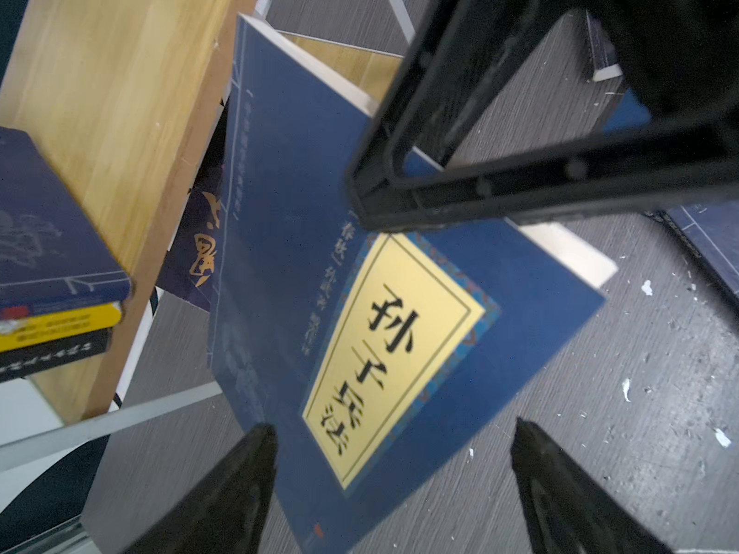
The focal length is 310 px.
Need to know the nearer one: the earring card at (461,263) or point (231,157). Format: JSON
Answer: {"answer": null}
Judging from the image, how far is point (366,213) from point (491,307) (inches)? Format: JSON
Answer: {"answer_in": 1.7}
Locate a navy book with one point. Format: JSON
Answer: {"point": [394, 345]}
